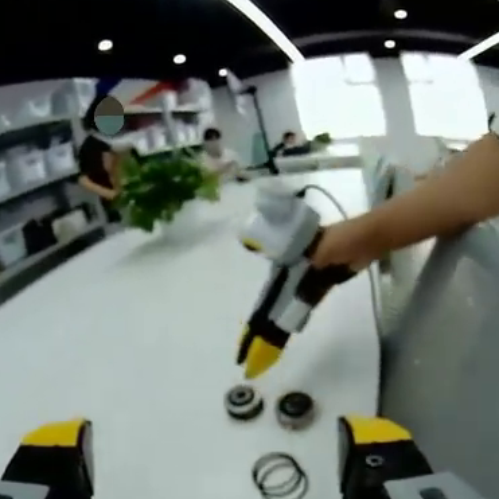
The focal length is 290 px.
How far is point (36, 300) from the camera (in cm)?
82.6
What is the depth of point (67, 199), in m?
2.637
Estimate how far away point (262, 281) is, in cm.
56.0
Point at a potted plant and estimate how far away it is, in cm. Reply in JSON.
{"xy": [159, 186], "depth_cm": 81.6}
